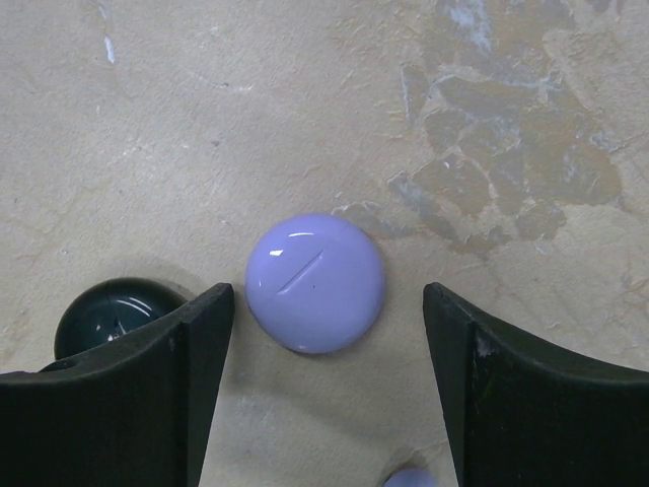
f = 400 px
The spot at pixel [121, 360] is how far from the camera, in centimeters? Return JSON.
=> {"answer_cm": 7.7}
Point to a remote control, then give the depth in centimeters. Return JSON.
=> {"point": null, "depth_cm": null}
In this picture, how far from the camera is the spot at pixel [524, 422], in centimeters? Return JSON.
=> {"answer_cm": 7.0}
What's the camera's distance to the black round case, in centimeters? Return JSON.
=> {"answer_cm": 13.4}
